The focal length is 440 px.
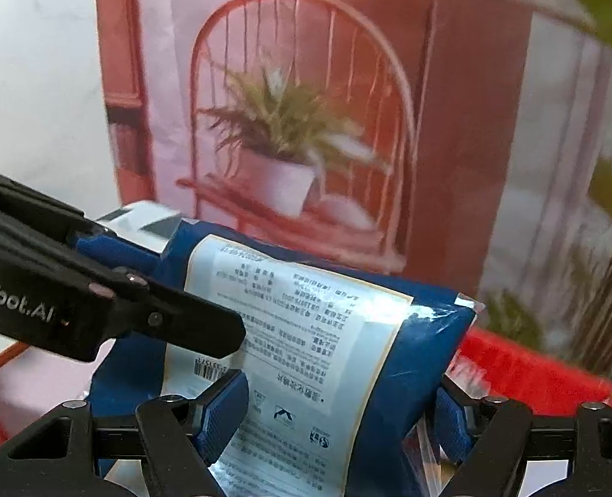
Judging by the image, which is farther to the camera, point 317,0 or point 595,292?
point 317,0

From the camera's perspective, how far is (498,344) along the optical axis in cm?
23.3

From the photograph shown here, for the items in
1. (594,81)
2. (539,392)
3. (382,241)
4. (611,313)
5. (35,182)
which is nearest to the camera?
(539,392)

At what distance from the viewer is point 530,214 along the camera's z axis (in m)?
0.453

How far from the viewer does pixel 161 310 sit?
0.454ft

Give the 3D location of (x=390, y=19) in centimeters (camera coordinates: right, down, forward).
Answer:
(9.3, -26.6, 45.9)

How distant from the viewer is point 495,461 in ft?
0.211

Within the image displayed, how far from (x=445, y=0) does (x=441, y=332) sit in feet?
1.389

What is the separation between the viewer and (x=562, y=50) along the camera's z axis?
1.165ft

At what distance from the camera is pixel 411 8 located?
1.433 feet

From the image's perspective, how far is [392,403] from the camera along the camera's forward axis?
0.125m

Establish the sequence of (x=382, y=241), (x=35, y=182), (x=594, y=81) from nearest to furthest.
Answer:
(x=594, y=81)
(x=382, y=241)
(x=35, y=182)

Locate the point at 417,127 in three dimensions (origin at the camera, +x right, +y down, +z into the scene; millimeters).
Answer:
(129, -144, 500)

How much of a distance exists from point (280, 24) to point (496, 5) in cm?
29.5

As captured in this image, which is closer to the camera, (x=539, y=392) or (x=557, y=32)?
(x=539, y=392)

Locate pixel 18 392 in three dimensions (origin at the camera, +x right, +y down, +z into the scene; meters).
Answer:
(-0.177, 0.084, 0.219)

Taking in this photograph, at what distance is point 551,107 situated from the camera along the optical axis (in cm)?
38.9

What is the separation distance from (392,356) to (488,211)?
412 mm

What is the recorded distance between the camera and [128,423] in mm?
85

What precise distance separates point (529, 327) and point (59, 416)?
0.548 meters

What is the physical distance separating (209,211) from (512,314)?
1.858ft

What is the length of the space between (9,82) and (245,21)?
31.70 inches

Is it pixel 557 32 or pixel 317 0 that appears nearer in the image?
pixel 557 32
